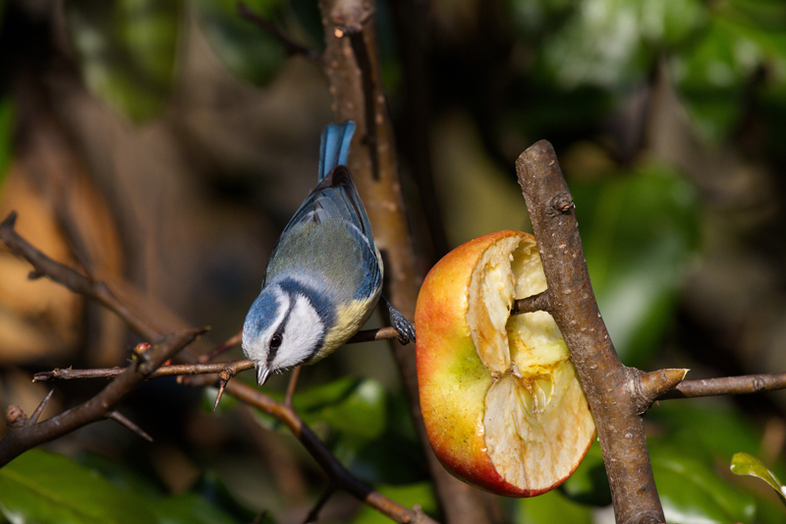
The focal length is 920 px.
What's the real length of the apple @ (497, 371), longest dimension in cm? A rough figure will do. 6
How far is the apple @ (497, 371) from me, looking through this camera in cm? A rough figure will do. 23
Give me the range from the camera to the thin twig @ (589, 338). I need it in cm. A rough figure will do. 21
